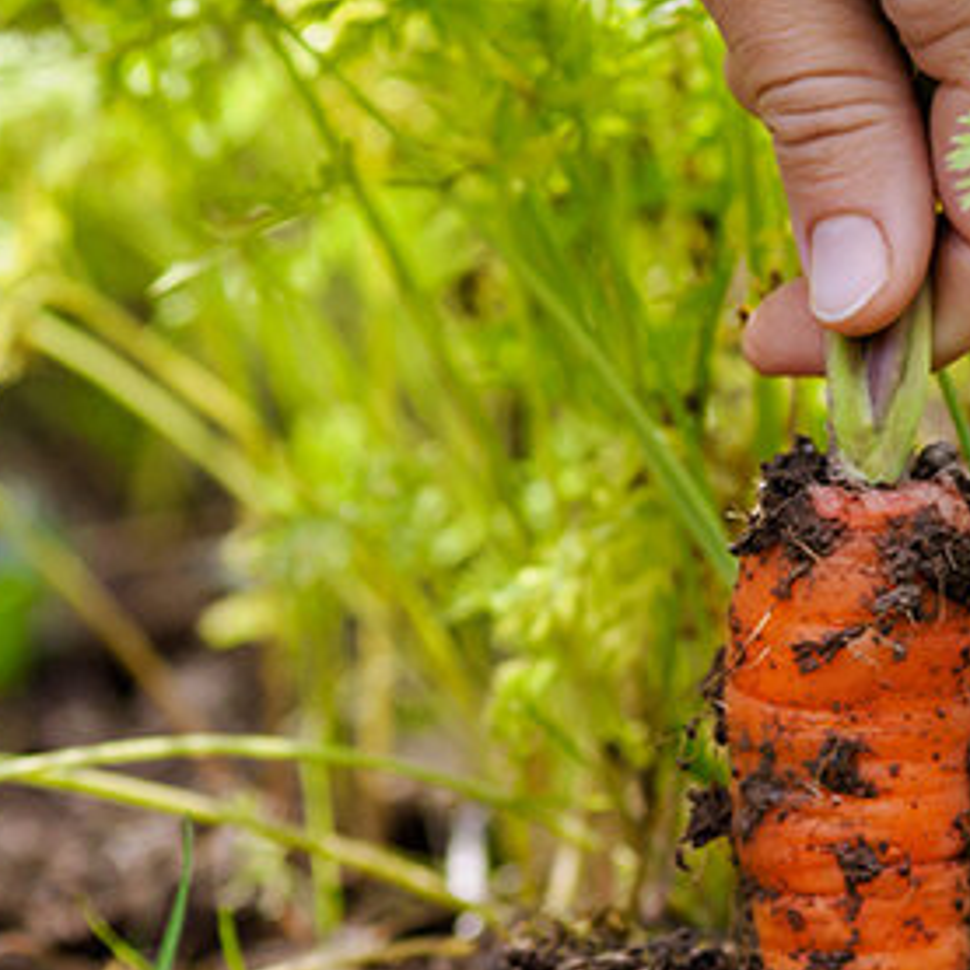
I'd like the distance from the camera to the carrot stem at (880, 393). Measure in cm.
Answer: Around 49.5 cm
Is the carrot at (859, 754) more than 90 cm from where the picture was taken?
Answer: No
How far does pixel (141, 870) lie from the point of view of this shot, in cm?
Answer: Around 72.4 cm
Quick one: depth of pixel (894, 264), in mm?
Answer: Around 475 mm
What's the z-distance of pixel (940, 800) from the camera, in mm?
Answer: Around 519 mm
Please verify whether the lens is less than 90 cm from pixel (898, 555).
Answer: Yes
